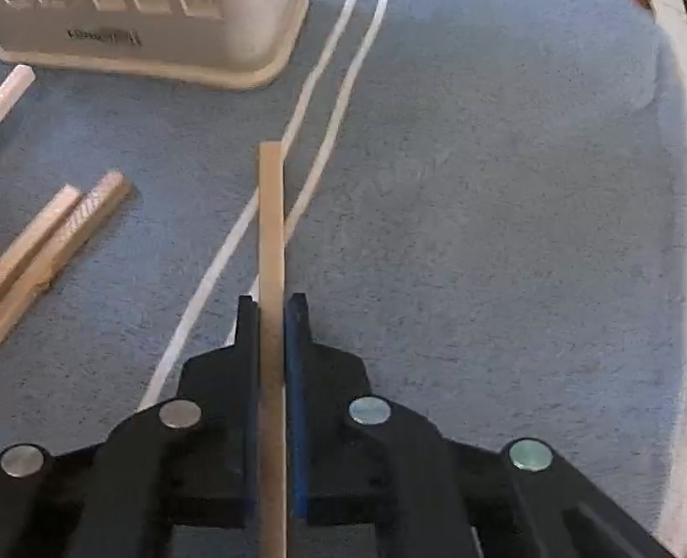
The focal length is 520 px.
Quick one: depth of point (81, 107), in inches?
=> 6.4 in
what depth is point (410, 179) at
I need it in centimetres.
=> 15.1 cm
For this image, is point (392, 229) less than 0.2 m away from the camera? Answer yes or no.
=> Yes
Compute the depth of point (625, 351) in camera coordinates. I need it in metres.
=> 0.131 m
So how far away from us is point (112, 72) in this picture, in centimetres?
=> 17.0 cm
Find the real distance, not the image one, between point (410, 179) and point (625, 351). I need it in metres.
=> 0.082 m
